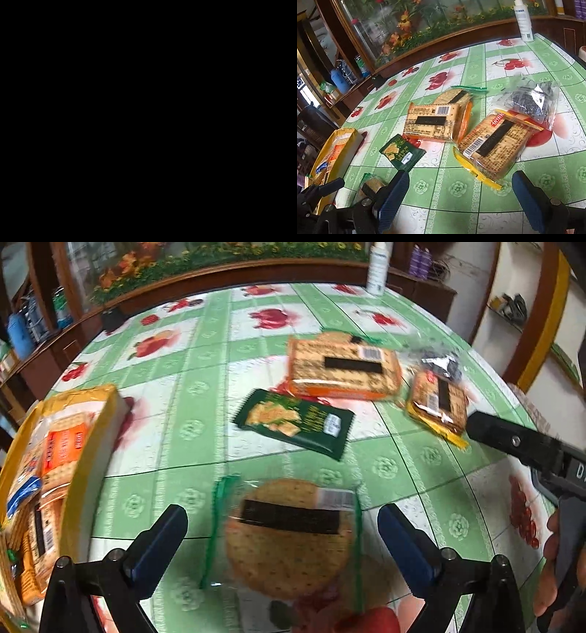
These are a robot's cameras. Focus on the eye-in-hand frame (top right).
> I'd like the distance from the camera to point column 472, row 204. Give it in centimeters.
~13.4 cm
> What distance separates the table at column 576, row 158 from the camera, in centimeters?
~10.9 cm
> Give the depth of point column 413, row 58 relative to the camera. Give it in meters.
~1.276 m
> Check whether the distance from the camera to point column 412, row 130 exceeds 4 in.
yep
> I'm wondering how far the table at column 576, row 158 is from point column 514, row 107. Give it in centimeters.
~11.0 cm
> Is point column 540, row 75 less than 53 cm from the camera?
yep
